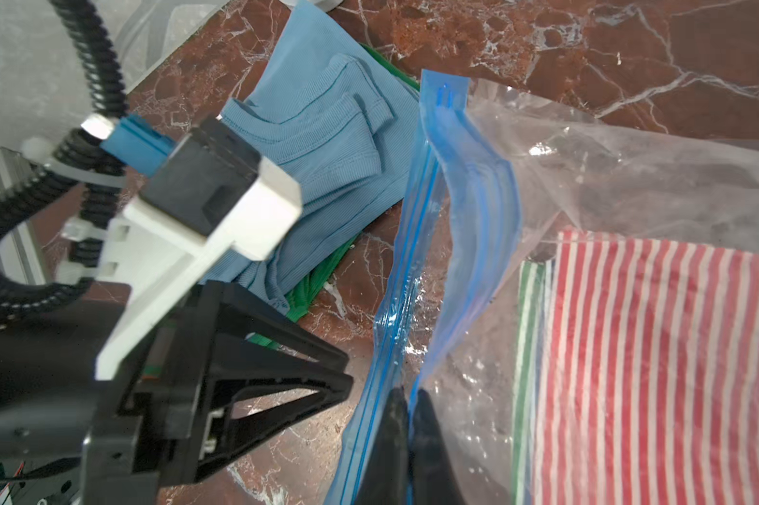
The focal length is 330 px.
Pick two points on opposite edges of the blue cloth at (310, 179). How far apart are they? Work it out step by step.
Physical span ≈ 17.3 cm
Endpoints: (222, 117), (369, 221)
Apparent span = sqrt((369 - 222)^2 + (221 - 117)^2) = 180 px
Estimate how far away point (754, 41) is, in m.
0.267
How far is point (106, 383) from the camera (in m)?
0.125
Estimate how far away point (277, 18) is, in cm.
38.5
